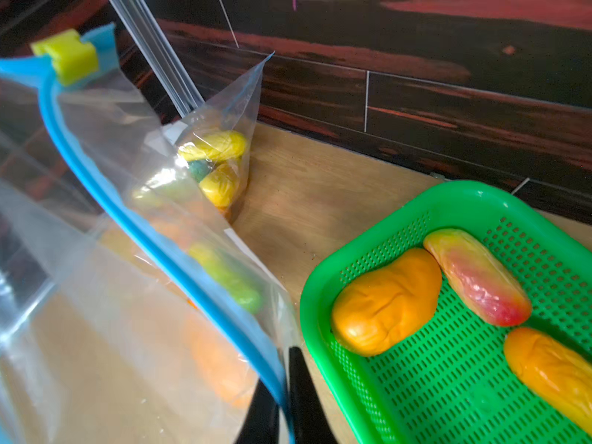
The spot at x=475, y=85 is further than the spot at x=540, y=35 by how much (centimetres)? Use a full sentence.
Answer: The additional distance from the camera to the spot at x=475, y=85, beyond the spot at x=540, y=35, is 5.5 cm.
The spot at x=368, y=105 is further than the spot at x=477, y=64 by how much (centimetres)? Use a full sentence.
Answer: The additional distance from the camera to the spot at x=368, y=105, beyond the spot at x=477, y=64, is 10.5 cm.
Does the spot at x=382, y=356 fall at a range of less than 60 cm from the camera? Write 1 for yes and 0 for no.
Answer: 1
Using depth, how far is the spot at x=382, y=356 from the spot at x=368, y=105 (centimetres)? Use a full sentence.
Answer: The spot at x=382, y=356 and the spot at x=368, y=105 sit about 32.2 cm from each other.
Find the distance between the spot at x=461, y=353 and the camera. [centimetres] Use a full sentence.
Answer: The distance between the camera and the spot at x=461, y=353 comes out to 30.1 cm.
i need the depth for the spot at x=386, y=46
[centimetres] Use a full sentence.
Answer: From the viewpoint of this photo, the spot at x=386, y=46 is 29.9 cm away.
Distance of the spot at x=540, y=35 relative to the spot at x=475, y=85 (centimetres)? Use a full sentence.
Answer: distance from the spot at x=475, y=85 to the spot at x=540, y=35 is roughly 5.9 cm
